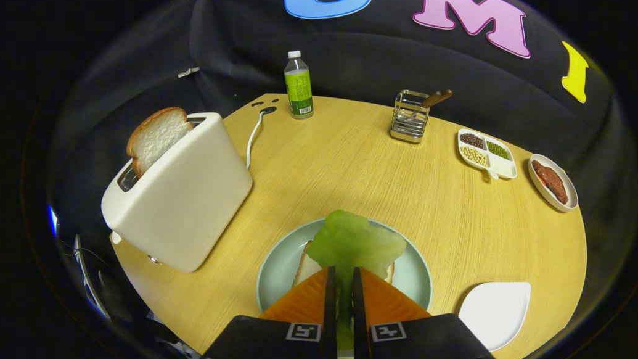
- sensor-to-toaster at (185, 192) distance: 0.211 metres.
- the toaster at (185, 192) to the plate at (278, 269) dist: 0.158 metres.
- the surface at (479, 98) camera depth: 0.413 metres.
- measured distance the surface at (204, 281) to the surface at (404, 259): 0.286 metres.
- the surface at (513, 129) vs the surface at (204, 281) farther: The surface at (513, 129).
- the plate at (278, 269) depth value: 0.223 metres.
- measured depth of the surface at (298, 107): 0.513 metres.
